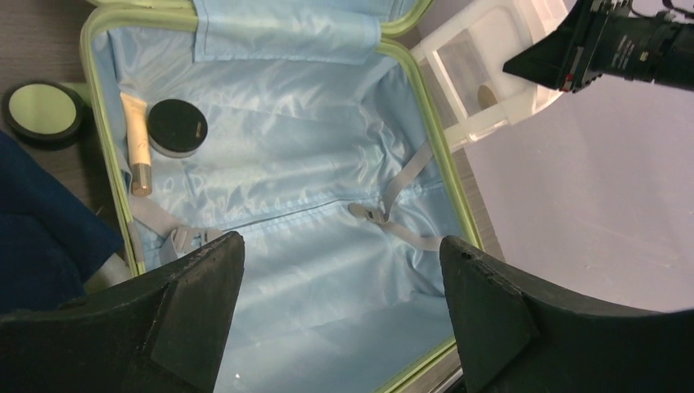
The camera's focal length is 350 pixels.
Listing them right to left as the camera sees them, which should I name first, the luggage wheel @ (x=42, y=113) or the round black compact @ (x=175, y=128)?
the round black compact

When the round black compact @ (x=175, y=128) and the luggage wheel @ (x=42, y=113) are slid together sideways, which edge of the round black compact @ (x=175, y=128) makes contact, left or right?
left

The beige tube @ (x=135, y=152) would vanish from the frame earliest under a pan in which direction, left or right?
right

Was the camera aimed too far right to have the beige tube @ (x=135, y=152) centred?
yes

